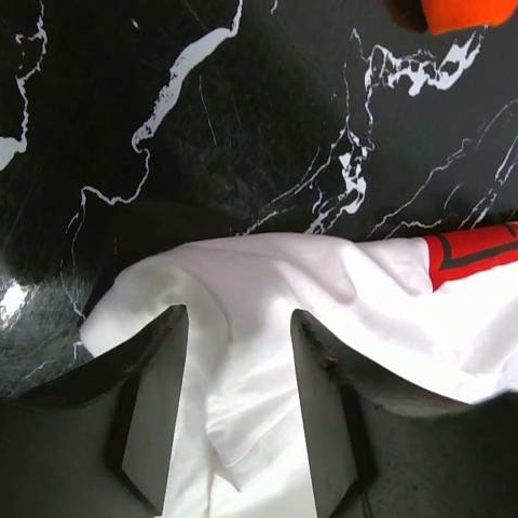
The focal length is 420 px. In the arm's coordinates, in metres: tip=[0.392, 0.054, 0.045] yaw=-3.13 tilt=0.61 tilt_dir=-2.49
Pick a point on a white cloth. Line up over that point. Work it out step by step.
White cloth: pixel (474, 329)
Spot straight below the gripper: (239, 317)
Gap right in the picture ≈ 0.198 m
Gap up in the picture ≈ -0.092 m
Picture right, in the arm's axes = (cos(yaw), sin(yaw)) = (cos(-3.13), sin(-3.13)) = (-1.000, -0.012)
Picture up, in the arm's axes = (-sin(yaw), cos(yaw)) = (0.012, -1.000)
Move = gap right × picture right + gap up × picture up = 0.198 × (-1.000, -0.012) + (-0.092) × (0.012, -1.000) = (-0.199, 0.090) m
New position = tip + move = (0.392, 0.054) + (-0.199, 0.090) = (0.193, 0.144) m
Length of the move = √((-0.199)² + 0.090²) = 0.218 m
Lined up before moving (within 0.02 m)? 0.218 ≥ 0.02, so no
